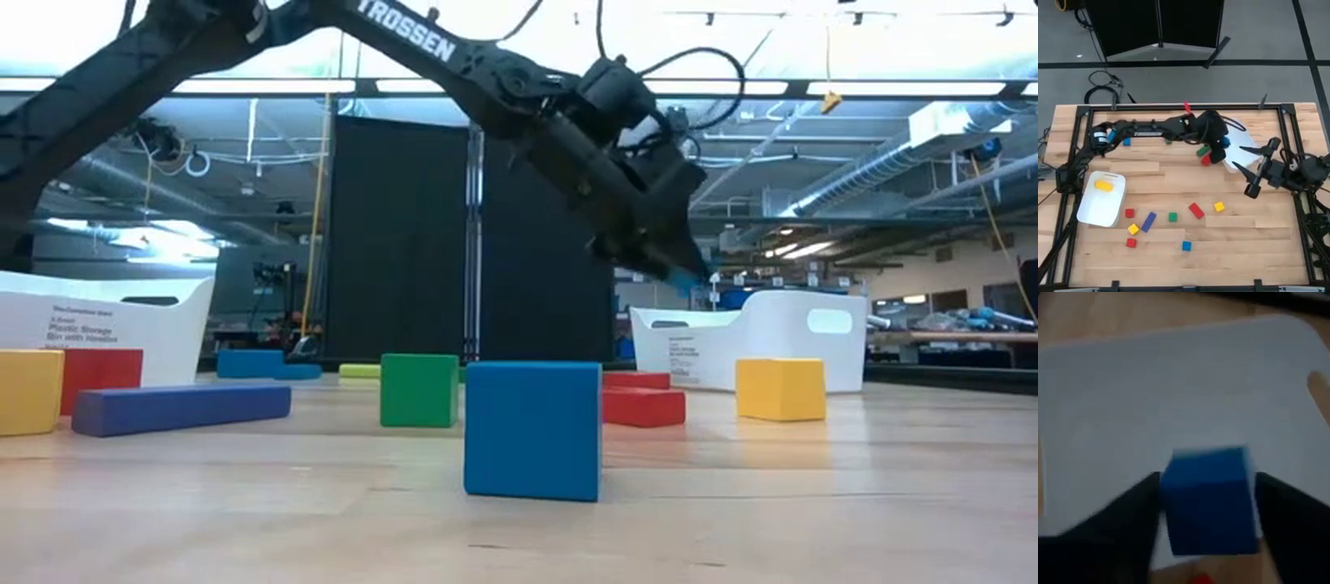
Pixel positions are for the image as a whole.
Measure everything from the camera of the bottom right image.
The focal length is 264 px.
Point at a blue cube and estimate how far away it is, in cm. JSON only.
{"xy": [1208, 500], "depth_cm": 8.9}
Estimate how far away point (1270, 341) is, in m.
0.280
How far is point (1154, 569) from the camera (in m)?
0.176
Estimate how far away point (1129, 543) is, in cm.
6.3
